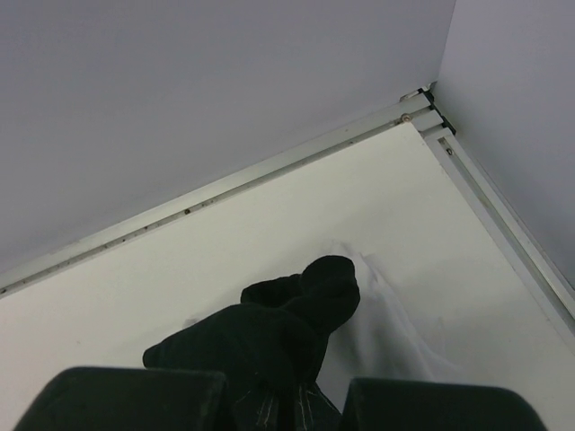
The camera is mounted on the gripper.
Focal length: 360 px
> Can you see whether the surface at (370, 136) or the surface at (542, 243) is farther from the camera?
The surface at (370, 136) is deeper.
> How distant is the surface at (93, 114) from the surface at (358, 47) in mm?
approx 259 mm
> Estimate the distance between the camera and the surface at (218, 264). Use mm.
It's 368 mm away.
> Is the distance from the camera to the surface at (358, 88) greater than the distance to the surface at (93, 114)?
yes
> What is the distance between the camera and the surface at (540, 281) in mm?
Roughly 307 mm.
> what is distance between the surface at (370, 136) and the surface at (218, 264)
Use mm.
Around 213 mm.
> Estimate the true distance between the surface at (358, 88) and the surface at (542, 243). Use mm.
I get 237 mm.
